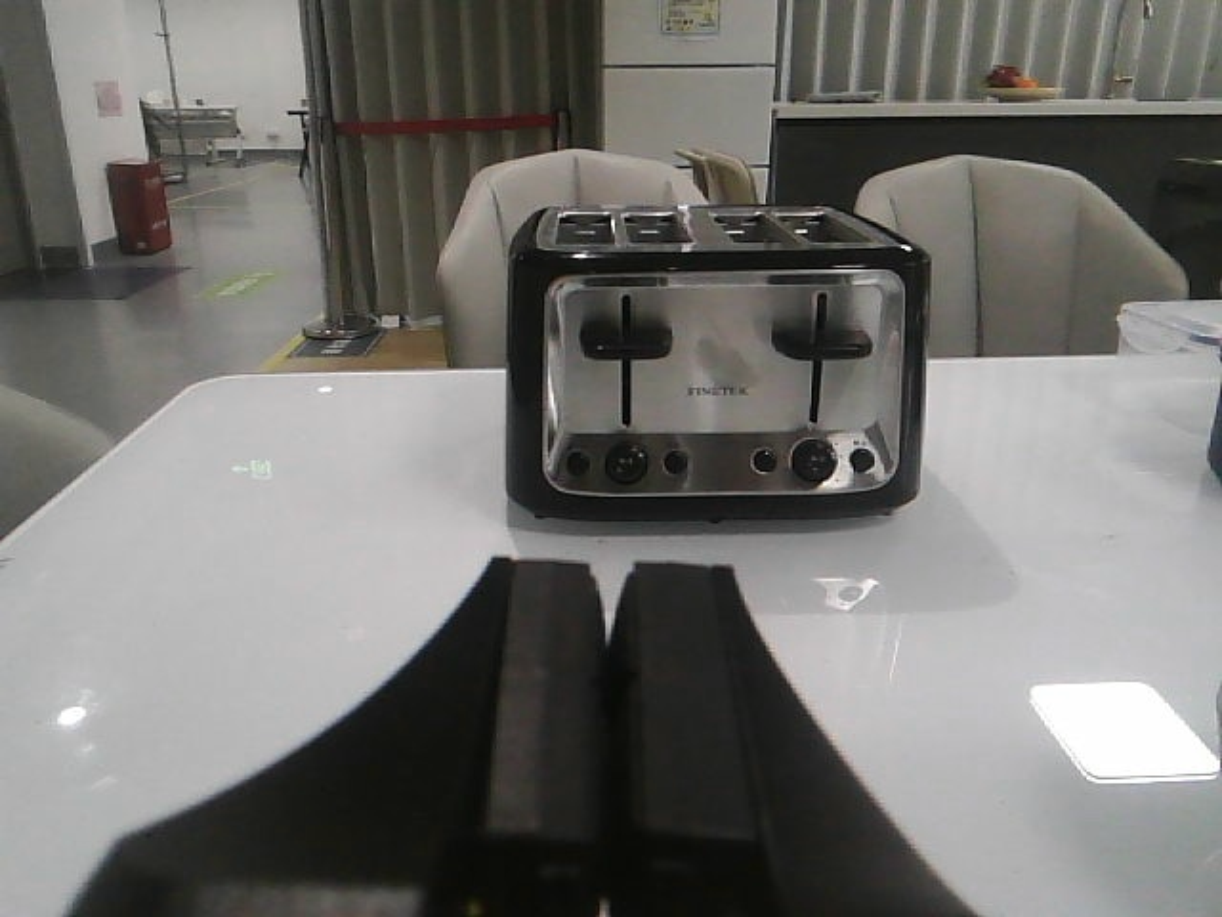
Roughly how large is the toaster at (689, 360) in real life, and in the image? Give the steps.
Actual size ≈ 25.4 cm
Opposite edges: (506, 360), (925, 360)
Size in pixels = 925 - 506 = 419 px
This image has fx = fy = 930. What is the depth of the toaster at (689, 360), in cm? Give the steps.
Distance = focal length * actual size / size in pixels = 930 * 25.4 / 419 = 56.4 cm
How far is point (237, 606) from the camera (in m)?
0.512
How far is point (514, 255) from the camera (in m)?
0.570
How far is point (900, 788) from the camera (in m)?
0.377
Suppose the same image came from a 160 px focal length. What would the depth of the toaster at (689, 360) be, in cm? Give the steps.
Distance = focal length * actual size / size in pixels = 160 * 25.4 / 419 = 9.7 cm
